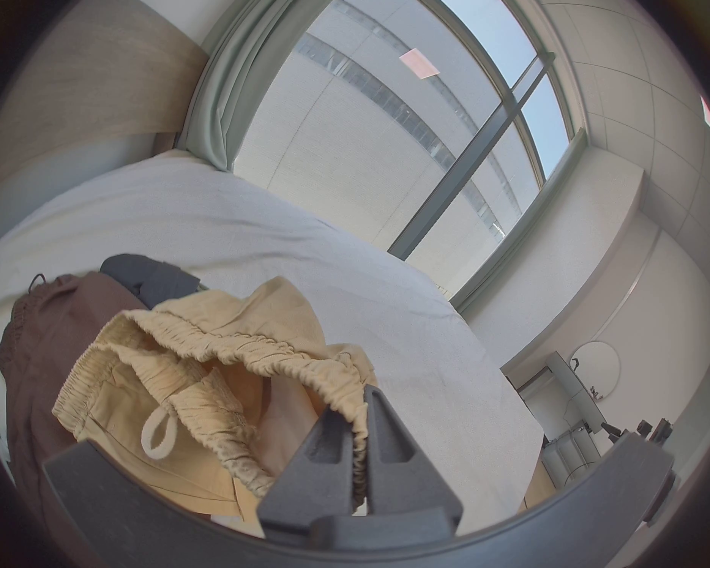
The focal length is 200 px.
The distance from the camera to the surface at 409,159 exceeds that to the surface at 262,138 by 31 cm.
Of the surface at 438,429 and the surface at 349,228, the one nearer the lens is the surface at 438,429.
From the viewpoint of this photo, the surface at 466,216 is 150 cm away.
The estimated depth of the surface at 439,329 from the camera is 83 cm.
